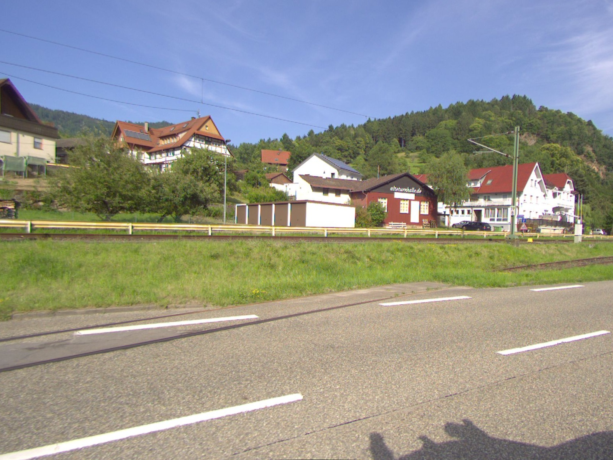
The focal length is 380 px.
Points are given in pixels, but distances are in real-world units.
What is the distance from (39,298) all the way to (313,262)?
7916 millimetres

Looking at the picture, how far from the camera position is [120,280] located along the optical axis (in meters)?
8.39

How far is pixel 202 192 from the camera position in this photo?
32.3 metres

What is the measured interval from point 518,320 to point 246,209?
1511 inches

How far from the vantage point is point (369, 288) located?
10556 mm

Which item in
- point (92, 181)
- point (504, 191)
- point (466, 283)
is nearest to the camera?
point (466, 283)

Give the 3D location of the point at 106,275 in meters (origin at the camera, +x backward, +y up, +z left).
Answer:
(-8.79, -1.00, 4.55)

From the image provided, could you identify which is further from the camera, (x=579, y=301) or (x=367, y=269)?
(x=367, y=269)

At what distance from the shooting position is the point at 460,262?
1766 cm

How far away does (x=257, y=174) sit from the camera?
6762 cm

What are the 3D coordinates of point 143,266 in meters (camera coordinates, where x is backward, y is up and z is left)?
(-9.78, -0.90, 4.14)

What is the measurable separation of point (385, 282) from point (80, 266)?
8387 millimetres

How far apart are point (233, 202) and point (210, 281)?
4210 centimetres

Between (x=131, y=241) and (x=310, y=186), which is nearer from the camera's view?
(x=131, y=241)

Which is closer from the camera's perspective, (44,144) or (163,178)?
(163,178)

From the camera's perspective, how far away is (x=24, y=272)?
831 centimetres

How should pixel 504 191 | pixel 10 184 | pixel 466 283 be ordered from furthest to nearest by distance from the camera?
1. pixel 504 191
2. pixel 10 184
3. pixel 466 283

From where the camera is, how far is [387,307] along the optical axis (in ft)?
26.0

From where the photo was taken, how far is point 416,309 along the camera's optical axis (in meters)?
7.80

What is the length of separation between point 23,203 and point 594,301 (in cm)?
4040

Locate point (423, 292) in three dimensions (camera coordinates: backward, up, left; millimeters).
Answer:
(-10158, -1630, -3194)

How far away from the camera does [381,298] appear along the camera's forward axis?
9.00 meters

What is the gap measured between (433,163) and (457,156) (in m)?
3.22
